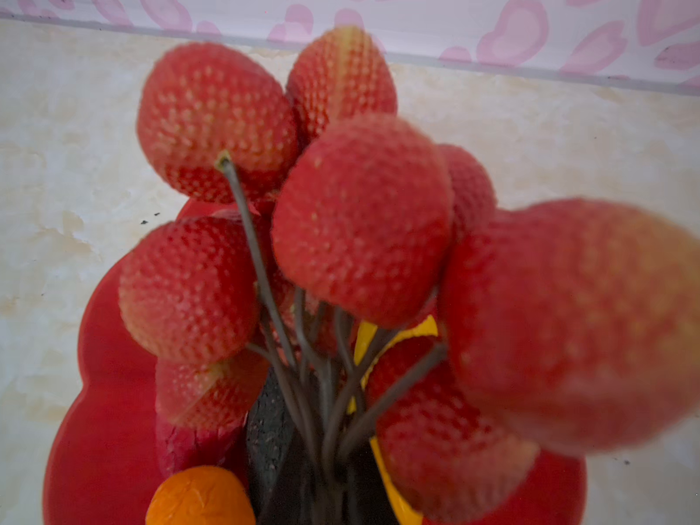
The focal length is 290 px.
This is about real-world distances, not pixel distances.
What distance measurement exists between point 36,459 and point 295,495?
227 millimetres

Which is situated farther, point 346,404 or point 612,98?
point 612,98

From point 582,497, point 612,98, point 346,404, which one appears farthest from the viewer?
point 612,98

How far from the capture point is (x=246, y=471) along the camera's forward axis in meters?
0.149

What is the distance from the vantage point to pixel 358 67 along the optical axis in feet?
0.245

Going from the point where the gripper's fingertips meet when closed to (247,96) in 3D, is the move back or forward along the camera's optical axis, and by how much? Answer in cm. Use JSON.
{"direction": "back", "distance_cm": 3.2}

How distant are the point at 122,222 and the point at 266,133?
23.7cm

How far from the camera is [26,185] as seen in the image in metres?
0.241

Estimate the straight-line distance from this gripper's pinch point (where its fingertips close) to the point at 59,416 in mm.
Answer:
207

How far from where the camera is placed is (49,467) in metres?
0.126

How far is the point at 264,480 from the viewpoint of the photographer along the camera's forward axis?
13.4cm

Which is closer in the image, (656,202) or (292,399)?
(292,399)

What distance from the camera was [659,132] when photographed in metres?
0.272

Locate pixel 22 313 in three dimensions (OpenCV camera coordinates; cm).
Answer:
(-24.7, 3.6, 20.1)

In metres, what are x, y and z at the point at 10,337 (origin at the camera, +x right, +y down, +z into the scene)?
(-0.250, 0.051, 0.195)

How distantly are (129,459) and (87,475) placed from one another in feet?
0.057

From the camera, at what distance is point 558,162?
0.258 meters

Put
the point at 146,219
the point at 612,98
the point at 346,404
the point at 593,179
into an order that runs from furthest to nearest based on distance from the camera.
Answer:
the point at 612,98 → the point at 593,179 → the point at 146,219 → the point at 346,404

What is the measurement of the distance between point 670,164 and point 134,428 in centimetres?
42.1

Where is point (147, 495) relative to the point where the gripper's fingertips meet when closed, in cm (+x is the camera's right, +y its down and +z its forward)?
(-9.6, 6.3, 5.0)

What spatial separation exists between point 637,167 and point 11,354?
1.630 feet

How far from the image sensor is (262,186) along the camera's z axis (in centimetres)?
7.2

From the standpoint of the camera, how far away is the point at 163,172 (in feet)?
0.214

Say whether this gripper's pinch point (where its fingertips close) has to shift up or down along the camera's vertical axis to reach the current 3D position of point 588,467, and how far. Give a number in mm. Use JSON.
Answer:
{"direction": "down", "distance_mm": 59}

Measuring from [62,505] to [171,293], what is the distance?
0.491 feet

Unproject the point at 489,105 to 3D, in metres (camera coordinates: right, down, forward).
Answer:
(0.126, -0.134, 0.281)

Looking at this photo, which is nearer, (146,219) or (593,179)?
(146,219)
